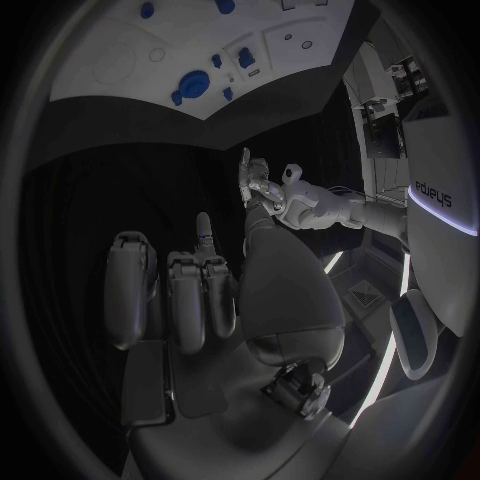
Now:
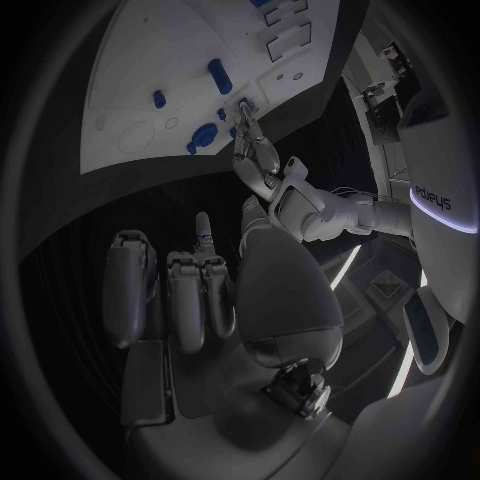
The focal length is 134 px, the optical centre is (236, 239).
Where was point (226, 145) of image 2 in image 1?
[218, 110]
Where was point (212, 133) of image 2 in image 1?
[203, 83]
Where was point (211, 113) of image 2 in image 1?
[205, 57]
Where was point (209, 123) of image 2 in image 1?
[201, 70]
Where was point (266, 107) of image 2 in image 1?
[268, 73]
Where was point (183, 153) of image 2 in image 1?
[167, 104]
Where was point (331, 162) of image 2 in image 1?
[324, 164]
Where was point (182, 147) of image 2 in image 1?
[166, 94]
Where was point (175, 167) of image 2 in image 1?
[157, 122]
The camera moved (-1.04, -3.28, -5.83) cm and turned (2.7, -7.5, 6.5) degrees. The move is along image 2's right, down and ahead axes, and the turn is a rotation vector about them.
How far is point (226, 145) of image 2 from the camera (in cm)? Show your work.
Same point in image 1: (218, 110)
Lens distortion: too large to triangulate
Depth by eye ≈ 41.3 cm
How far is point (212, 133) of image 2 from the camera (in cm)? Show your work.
Same point in image 1: (203, 83)
Lens distortion: too large to triangulate
Depth by eye ≈ 26.6 cm
